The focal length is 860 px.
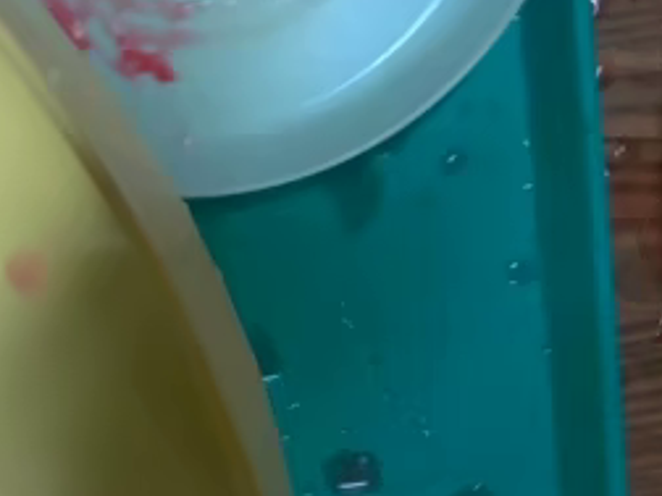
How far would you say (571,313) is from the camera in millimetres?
230

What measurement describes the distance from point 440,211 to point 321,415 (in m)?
0.06

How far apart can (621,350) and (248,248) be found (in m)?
0.11

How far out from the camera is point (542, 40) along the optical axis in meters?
0.23

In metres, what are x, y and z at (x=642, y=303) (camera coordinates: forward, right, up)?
(0.236, 0.085, -0.015)

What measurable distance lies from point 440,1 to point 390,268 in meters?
0.07

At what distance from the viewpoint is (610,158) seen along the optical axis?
0.763 feet

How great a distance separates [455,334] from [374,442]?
0.122ft

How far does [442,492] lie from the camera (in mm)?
236

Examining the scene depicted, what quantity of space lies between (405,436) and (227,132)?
0.314 ft

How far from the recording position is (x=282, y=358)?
232 mm

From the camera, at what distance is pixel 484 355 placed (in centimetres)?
23.4

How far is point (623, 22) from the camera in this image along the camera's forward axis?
23.2 cm

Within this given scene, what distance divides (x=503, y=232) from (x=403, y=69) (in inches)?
2.02

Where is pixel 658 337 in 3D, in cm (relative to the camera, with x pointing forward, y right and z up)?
(23.7, 8.9, -2.5)

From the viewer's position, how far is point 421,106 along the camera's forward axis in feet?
0.71

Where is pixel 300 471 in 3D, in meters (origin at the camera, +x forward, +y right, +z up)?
(0.234, -0.008, -0.062)

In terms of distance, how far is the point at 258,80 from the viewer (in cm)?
22.5
